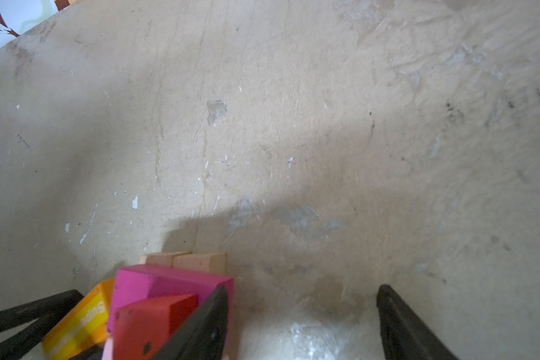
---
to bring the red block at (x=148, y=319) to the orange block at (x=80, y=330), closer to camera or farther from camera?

farther

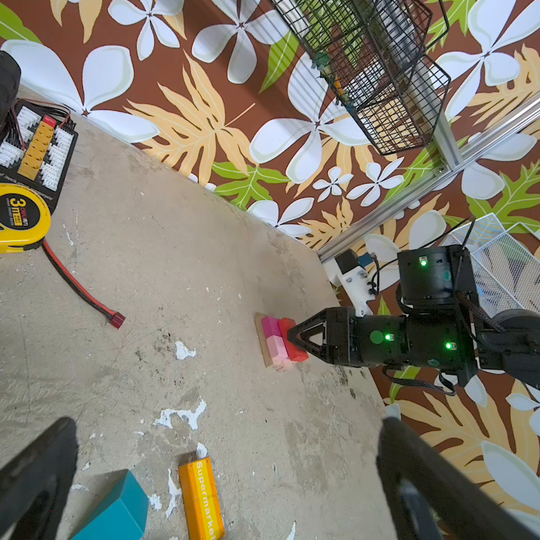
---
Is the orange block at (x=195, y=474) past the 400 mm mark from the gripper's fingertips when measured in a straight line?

no

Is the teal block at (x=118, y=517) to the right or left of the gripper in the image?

left

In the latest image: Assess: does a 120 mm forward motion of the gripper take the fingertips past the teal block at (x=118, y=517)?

yes

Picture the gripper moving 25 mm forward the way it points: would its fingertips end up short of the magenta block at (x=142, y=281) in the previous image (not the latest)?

no

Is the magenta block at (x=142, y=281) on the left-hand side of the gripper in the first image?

yes

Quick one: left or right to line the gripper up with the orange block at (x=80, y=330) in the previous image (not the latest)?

left

